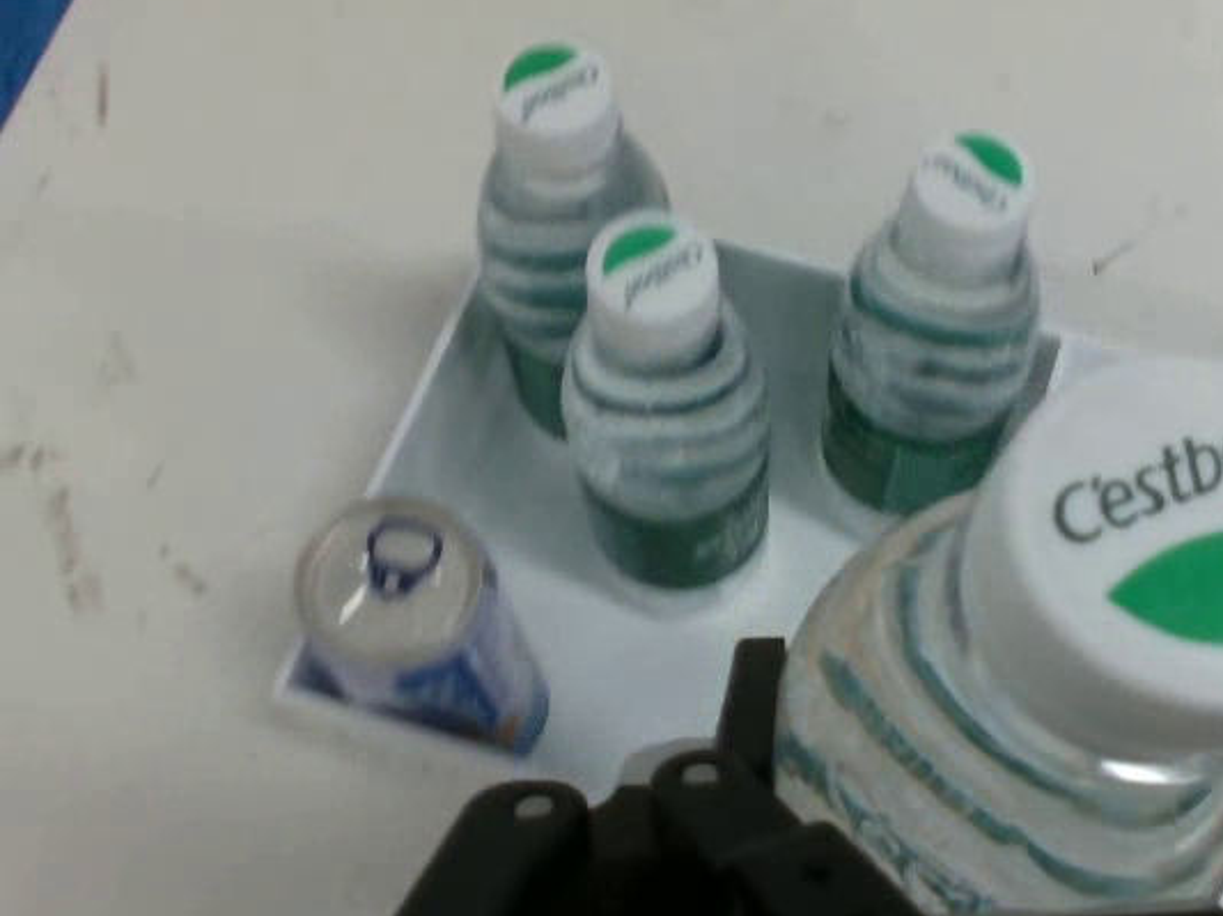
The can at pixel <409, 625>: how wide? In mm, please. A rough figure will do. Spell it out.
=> Forty-nine millimetres
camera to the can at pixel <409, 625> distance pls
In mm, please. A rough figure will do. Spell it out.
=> Three hundred fifty-six millimetres
